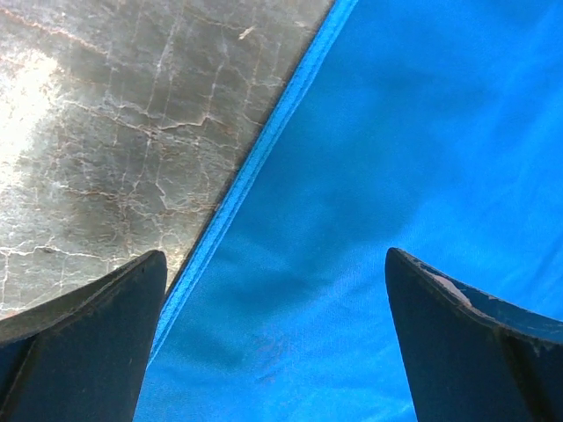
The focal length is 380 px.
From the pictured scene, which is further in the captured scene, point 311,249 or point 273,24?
point 311,249

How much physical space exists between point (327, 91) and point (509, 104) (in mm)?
116

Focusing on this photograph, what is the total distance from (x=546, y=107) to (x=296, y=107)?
0.163 m

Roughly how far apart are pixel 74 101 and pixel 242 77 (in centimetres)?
6.3

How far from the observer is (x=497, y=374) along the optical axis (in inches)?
2.90

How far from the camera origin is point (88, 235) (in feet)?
0.495

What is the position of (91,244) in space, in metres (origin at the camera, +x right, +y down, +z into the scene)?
(-0.077, 0.014, 0.152)

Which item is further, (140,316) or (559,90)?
(559,90)

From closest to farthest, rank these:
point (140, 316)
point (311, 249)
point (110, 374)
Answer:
point (110, 374) → point (140, 316) → point (311, 249)

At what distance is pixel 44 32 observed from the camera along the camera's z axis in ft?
0.412

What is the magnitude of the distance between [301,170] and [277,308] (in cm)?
7.3

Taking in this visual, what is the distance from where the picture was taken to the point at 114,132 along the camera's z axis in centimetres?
14.3

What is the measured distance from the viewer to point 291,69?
0.528 ft

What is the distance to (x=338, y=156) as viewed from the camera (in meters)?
0.182

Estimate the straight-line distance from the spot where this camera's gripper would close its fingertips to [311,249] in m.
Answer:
0.048

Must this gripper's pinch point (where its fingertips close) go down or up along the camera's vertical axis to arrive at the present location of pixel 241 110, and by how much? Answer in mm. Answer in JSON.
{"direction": "up", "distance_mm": 61}

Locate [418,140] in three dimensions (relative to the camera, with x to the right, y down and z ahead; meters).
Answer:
(0.071, -0.037, 0.197)

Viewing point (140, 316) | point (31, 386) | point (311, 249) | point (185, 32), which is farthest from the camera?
point (311, 249)

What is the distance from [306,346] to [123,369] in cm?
12.5

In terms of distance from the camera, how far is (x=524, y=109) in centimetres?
21.9

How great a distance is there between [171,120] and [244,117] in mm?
30

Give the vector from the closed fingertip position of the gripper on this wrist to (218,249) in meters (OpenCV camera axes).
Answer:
(-0.026, -0.002, 0.025)

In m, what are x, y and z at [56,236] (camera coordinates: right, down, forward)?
(-0.088, 0.010, 0.147)

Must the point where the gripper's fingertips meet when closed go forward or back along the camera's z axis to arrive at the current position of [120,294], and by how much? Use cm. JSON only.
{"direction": "back", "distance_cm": 4.4}

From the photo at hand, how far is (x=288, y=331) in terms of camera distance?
20.5 centimetres

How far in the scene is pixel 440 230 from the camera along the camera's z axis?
0.734 feet
